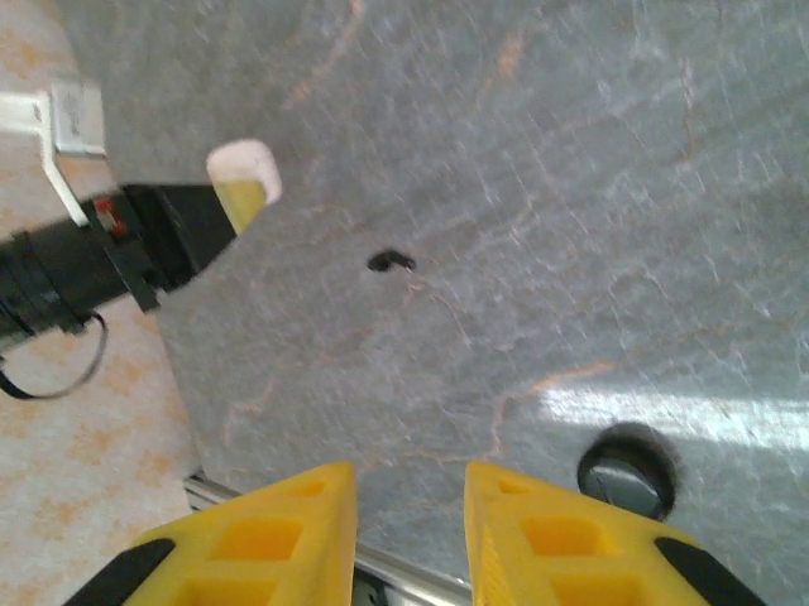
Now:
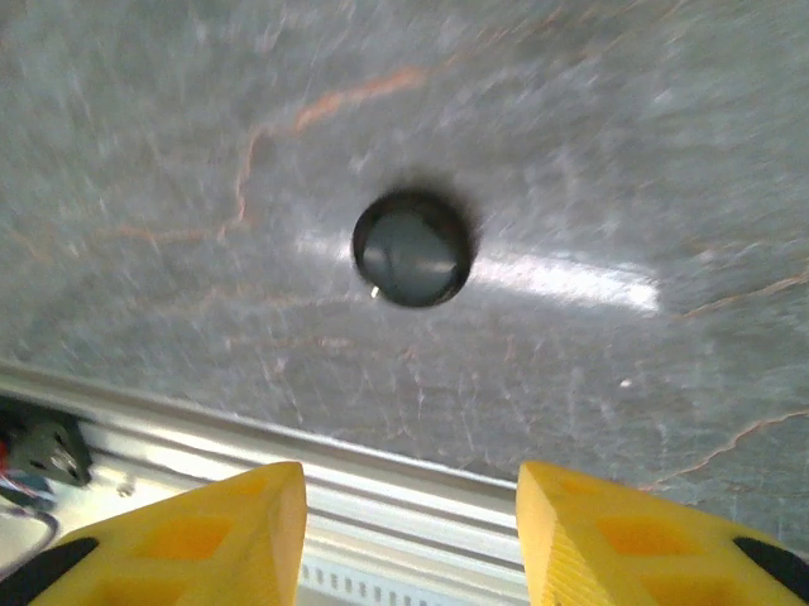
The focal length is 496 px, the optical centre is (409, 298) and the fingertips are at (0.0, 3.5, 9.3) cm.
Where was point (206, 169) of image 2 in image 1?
[473, 418]
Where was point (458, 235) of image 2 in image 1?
[658, 474]
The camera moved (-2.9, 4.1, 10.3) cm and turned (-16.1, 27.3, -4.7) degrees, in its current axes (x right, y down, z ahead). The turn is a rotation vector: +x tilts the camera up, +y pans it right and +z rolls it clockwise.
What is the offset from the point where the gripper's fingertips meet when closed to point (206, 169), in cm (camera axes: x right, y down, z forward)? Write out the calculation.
Same point in image 1: (473, 418)
Lens distortion: small
Corrected for the turn = (473, 418) rotated by (16.1, -27.3, 4.7) degrees = (224, 271)
Shift in y = 271 − 169 = 102 px
Pixels from centre = 271 − 298 = -27 px
Depth = (focal length × move down − pixels from centre × move ahead) / shift = (496 × 4.1 − (-27) × 10.3) / 102 = (2033.6 − (-278.1)) / 102 = 2311.7 / 102 = 22.7 cm
Right of the camera = (x − centre x) × depth / focal length = (206 − 409) × 22.7 / 496 = -9.3 cm
Down from the camera = (y − centre y) × depth / focal length = (169 − 298) × 22.7 / 496 = -5.9 cm
From the fingertips = (right, down, depth) − fingertips = (-9.3, -5.9, 22.7) − (0.0, 3.5, 9.3) = (-9.3, -9.4, 13.4) cm
If I closed now, would that point be between the fingertips? no
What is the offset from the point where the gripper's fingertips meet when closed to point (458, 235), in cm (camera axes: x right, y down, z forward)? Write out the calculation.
Same point in image 1: (658, 474)
Lens distortion: small
Corrected for the turn = (658, 474) rotated by (16.1, -27.3, 4.7) degrees = (389, 324)
Shift in y = 324 − 235 = 89 px
Pixels from centre = 324 − 298 = 26 px
Depth = (focal length × move down − pixels from centre × move ahead) / shift = (496 × 4.1 − 26 × 10.3) / 89 = (2033.6 − 267.8) / 89 = 1765.8 / 89 = 19.8 cm
Right of the camera = (x − centre x) × depth / focal length = (458 − 409) × 19.8 / 496 = 2.0 cm
Down from the camera = (y − centre y) × depth / focal length = (235 − 298) × 19.8 / 496 = -2.5 cm
From the fingertips = (right, down, depth) − fingertips = (2.0, -2.5, 19.8) − (0.0, 3.5, 9.3) = (2.0, -6.0, 10.5) cm
If I closed now, would that point be between the fingertips? no
